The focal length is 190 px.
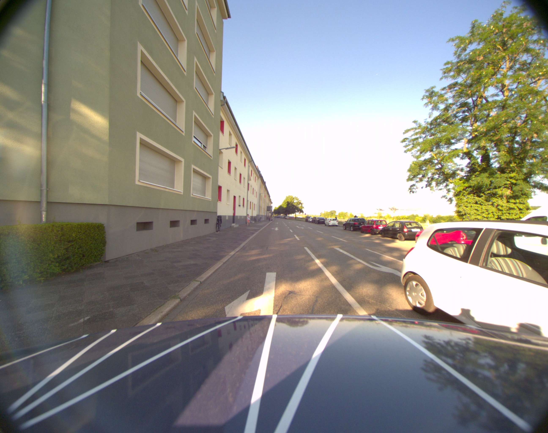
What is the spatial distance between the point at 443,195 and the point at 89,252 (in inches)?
1009

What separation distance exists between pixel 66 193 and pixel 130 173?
1676 mm

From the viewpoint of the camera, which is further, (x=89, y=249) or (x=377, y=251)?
(x=377, y=251)

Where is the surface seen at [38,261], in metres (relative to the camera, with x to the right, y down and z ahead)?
(-4.50, 0.81, 3.66)

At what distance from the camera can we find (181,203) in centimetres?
940

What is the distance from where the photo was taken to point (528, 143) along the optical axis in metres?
12.4

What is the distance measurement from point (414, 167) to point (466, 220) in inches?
214

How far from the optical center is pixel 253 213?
38.4 m

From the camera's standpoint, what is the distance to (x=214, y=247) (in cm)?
953

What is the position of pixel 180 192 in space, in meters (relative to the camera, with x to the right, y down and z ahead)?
(-4.58, -1.26, 9.31)

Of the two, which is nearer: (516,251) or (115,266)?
(516,251)

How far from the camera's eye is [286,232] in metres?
18.4

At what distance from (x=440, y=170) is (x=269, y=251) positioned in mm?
17314

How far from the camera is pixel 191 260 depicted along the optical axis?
6.83 m

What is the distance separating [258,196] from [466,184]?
116 ft

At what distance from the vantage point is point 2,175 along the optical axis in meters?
4.28

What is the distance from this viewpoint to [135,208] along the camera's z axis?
6396mm

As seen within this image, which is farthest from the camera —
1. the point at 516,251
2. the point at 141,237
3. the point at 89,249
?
the point at 141,237

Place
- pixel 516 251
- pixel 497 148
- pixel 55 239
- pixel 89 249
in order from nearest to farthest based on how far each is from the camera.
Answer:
1. pixel 516 251
2. pixel 55 239
3. pixel 89 249
4. pixel 497 148

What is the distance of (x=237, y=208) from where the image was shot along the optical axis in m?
23.7

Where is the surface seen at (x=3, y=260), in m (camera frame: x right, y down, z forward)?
(-4.53, 0.69, 3.21)

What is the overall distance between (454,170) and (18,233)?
23.6m
